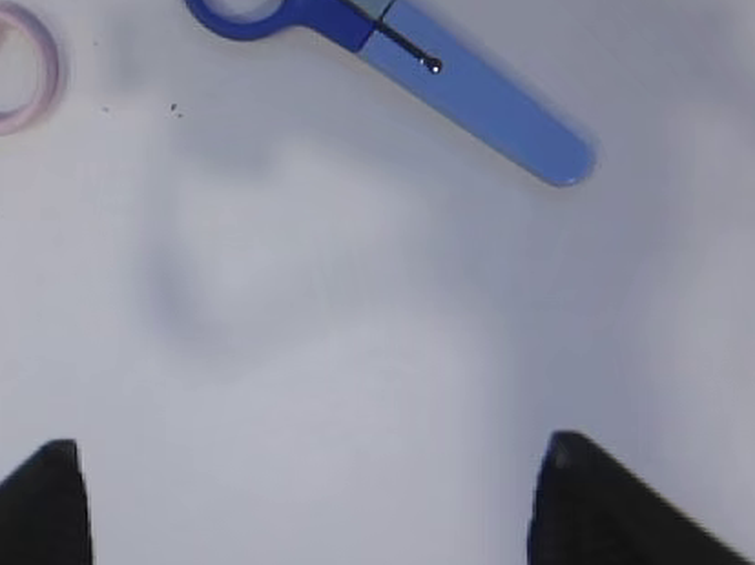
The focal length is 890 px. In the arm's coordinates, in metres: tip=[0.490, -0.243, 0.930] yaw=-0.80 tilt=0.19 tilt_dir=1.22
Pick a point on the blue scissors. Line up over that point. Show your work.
Blue scissors: pixel (391, 35)
Spot straight below the gripper: (335, 243)
Error right in the image ~ 0.014 m
Error up in the image ~ 0.057 m
Image right, in the arm's axes = (cos(yaw), sin(yaw)) = (cos(-0.80), sin(-0.80)) = (0.697, -0.717)
Image up, in the arm's axes = (-sin(yaw), cos(yaw)) = (0.717, 0.697)
Move = error right * image right + error up * image up = 0.014 * (0.697, -0.717) + 0.057 * (0.717, 0.697) = (0.051, 0.030) m
Target = tip + move = (0.490, -0.243) + (0.051, 0.030) = (0.541, -0.213) m
Distance to move = sqrt(0.051**2 + 0.030**2) = 0.059 m
Lined up before moving (within 0.02 m)? 0.059 >= 0.02, so no
